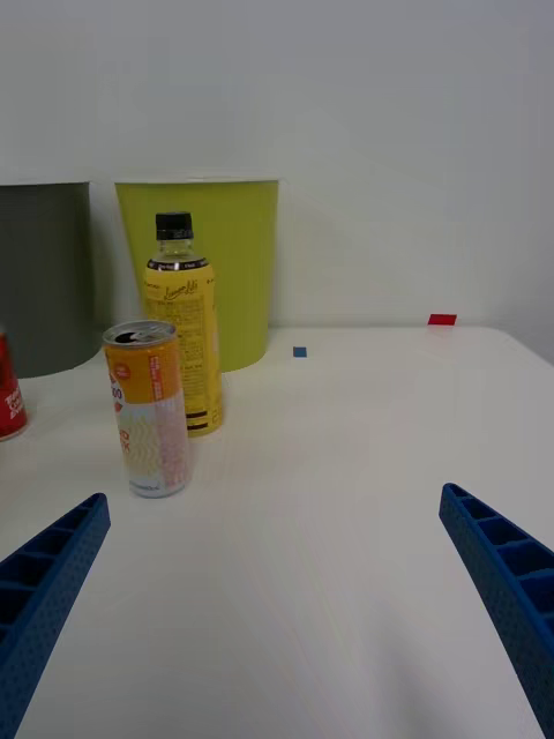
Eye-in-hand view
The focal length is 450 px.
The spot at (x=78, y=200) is 0.204 m above the work surface.
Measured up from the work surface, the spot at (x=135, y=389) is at 0.100 m.
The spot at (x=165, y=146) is 0.264 m above the work surface.
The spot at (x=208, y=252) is 0.153 m above the work surface.
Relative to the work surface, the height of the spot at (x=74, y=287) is 0.103 m.
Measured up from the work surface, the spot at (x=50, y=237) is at 0.167 m.
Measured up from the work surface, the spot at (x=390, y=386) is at 0.000 m.
